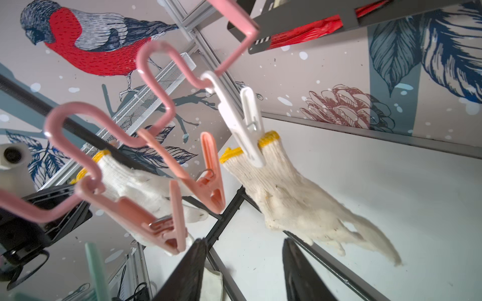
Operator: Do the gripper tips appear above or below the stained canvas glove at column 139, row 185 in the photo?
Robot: In the photo, the gripper tips are below the stained canvas glove at column 139, row 185.
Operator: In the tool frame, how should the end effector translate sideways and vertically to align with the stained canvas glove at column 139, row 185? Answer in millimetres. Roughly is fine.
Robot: In gripper coordinates, pointing the fingers straight at the stained canvas glove at column 139, row 185 calls for a shift of 143 mm to the left and 58 mm down.
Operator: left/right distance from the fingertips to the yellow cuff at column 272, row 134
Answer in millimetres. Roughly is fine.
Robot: The horizontal offset in the image from the tool tip to the yellow cuff at column 272, row 134 is 23 mm to the right.
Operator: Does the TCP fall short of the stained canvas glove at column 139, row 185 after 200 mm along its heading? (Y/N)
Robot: N
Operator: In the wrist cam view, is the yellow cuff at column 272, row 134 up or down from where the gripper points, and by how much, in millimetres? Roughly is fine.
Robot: In the gripper's frame, the yellow cuff at column 272, row 134 sits relative to its pointing line, up or down, at 38 mm up.
